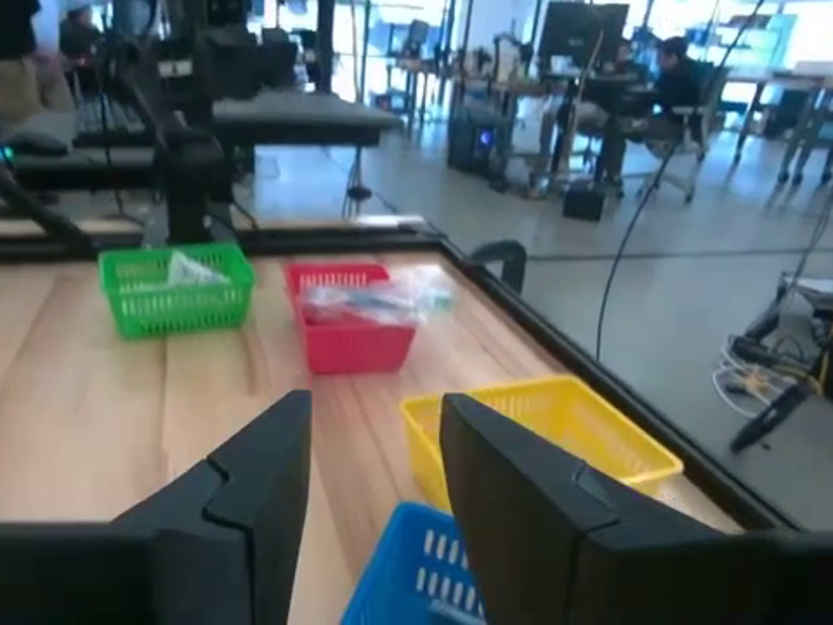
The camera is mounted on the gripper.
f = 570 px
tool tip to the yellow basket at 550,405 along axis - 287 mm
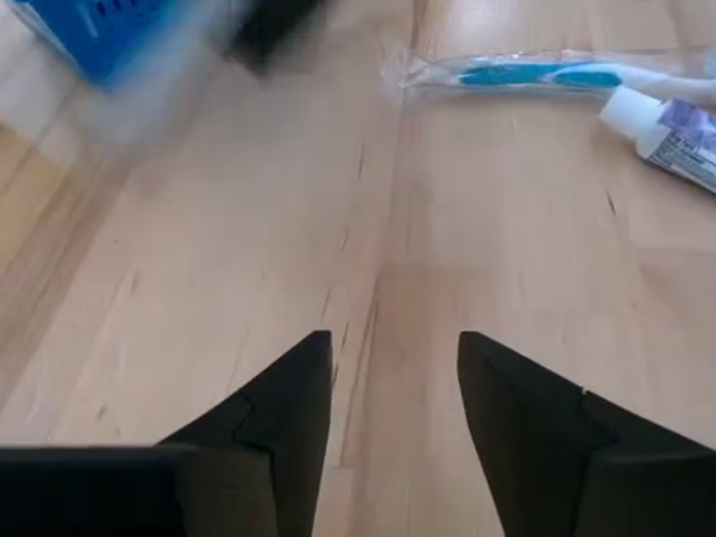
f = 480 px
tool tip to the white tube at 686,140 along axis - 95 mm
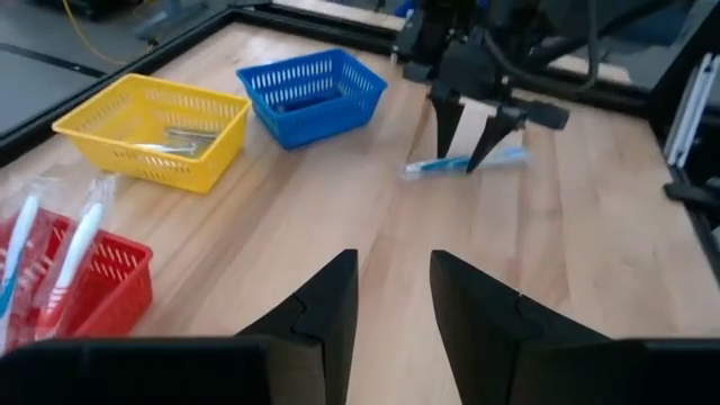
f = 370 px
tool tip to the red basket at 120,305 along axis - 114 mm
